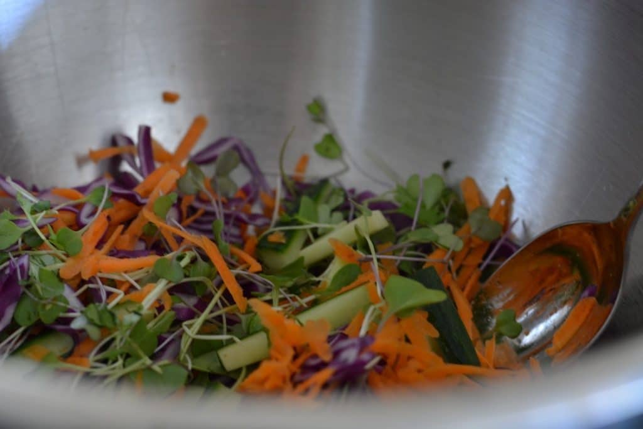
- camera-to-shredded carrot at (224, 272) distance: 352 millimetres
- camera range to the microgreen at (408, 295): 331 millimetres
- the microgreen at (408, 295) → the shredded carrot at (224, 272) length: 64 millimetres
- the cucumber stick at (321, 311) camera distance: 348 millimetres
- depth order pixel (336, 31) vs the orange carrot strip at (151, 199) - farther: Pixel (336, 31)
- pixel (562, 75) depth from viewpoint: 405 millimetres
